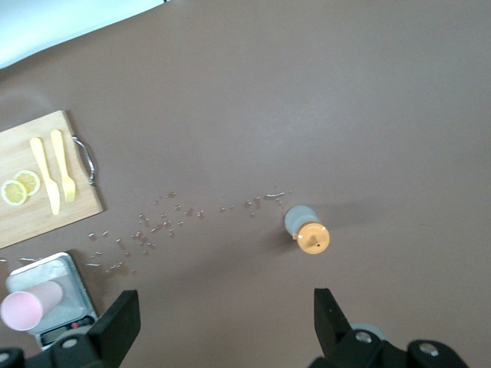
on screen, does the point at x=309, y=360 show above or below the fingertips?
below
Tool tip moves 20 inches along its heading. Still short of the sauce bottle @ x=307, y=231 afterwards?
no
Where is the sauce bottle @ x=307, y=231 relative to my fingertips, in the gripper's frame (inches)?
4.5 inches right; 2.2 inches down; 12.7 inches forward
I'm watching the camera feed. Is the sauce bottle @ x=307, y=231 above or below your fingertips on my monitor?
above
